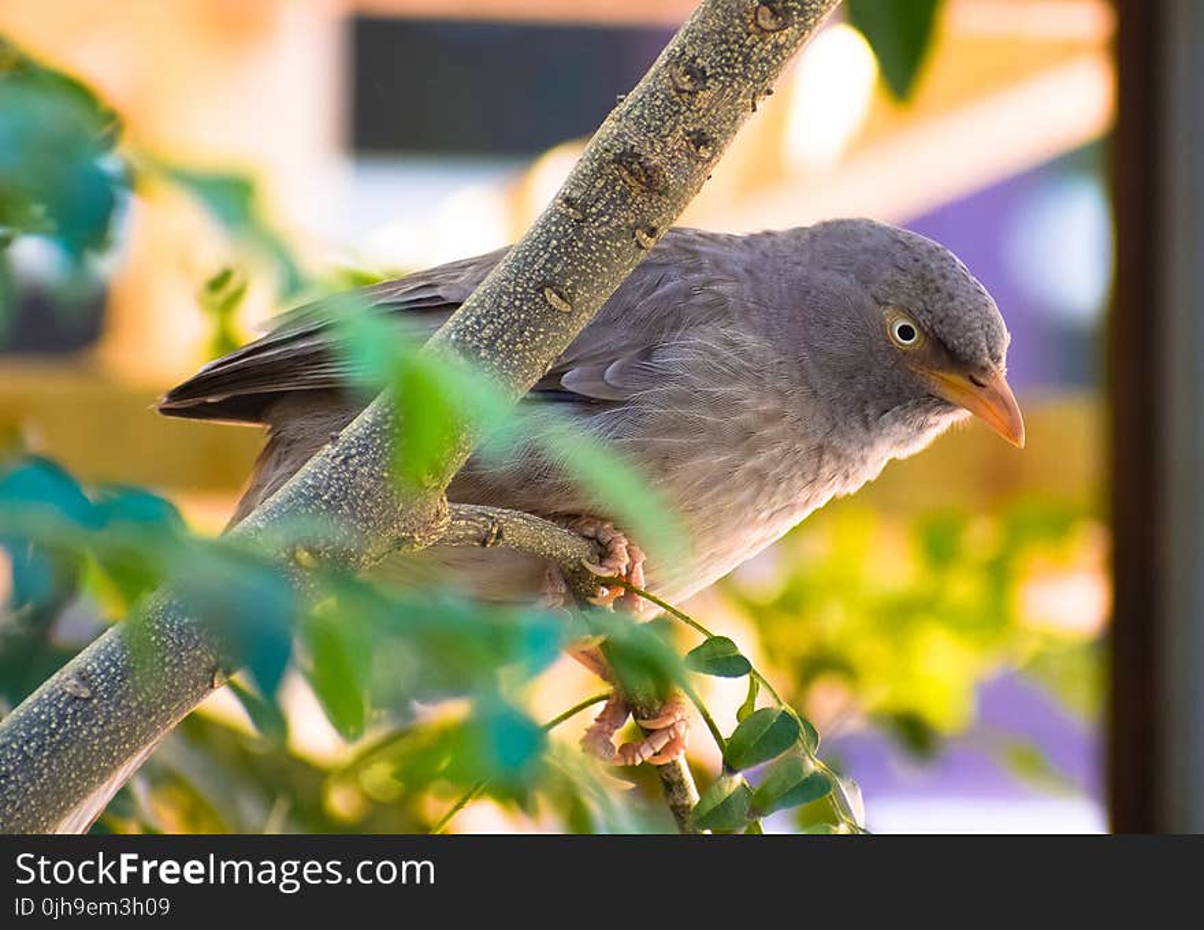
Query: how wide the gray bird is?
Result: 8.3 cm
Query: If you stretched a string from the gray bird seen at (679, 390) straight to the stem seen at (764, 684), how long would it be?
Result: 13.0 cm
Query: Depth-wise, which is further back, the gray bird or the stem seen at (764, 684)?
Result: The gray bird
